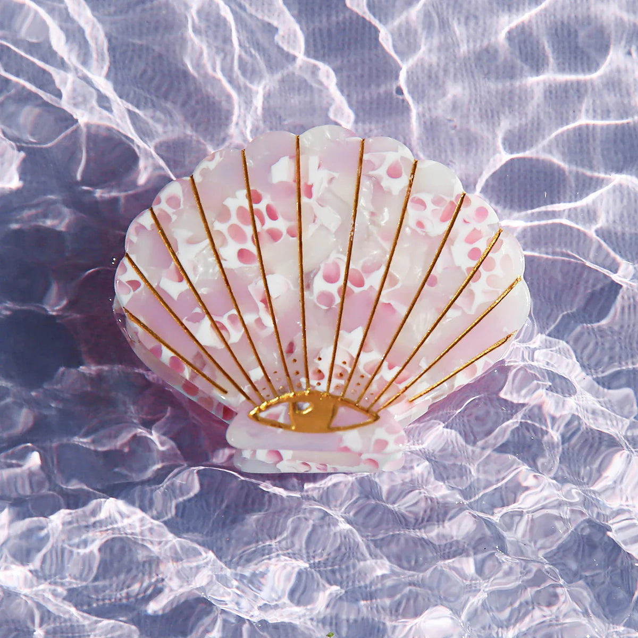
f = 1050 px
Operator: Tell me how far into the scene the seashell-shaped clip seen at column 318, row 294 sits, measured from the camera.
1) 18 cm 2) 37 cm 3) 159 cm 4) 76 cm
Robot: 1) 18 cm
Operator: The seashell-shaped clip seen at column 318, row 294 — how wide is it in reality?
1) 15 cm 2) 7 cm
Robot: 2) 7 cm
